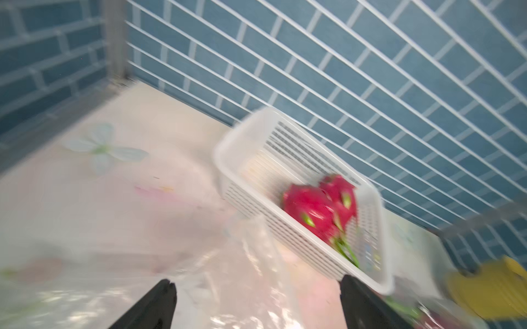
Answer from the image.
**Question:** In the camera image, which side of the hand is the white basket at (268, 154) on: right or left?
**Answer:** right

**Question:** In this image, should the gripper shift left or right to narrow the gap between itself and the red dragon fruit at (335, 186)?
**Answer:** right

